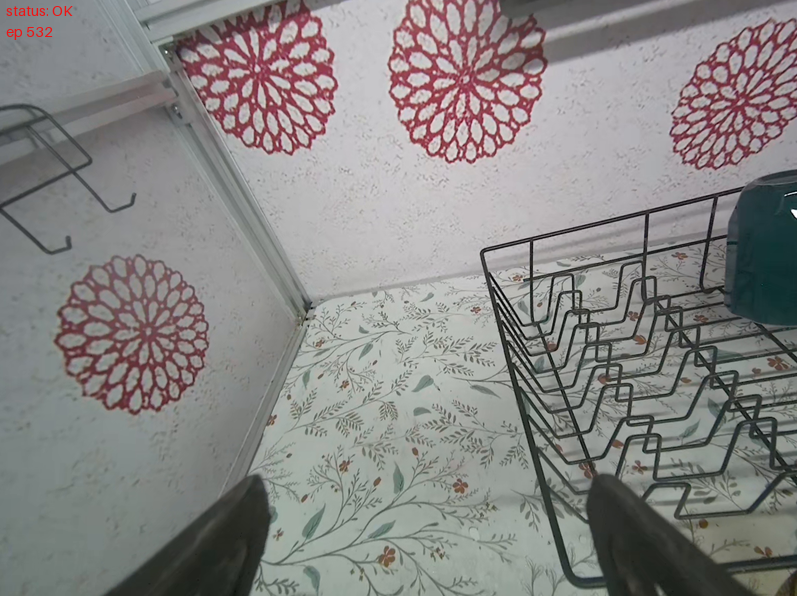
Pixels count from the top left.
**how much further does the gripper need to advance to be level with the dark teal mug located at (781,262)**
The dark teal mug located at (781,262) is 0.209 metres ahead.

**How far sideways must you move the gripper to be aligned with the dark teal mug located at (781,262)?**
For the dark teal mug located at (781,262): 0.293 metres right.

